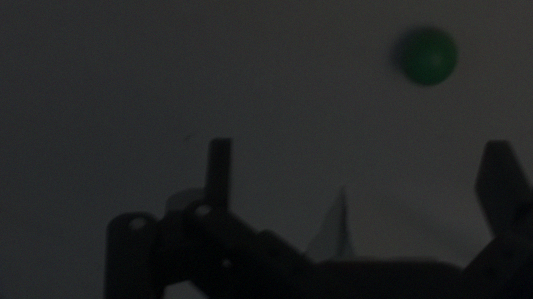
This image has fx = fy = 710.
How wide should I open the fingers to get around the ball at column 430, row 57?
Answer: 4.2 cm
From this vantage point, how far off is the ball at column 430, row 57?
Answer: 54.3 cm
